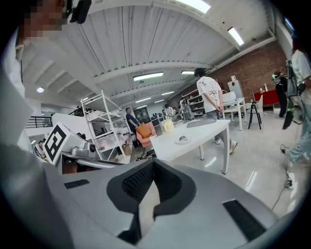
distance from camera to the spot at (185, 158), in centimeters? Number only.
141.1
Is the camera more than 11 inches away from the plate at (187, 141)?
yes
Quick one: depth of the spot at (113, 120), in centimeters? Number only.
234.4
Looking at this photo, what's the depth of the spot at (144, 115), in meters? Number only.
4.808
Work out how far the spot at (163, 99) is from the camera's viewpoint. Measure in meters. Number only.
5.169
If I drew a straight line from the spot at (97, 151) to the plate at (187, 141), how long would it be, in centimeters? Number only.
191.7
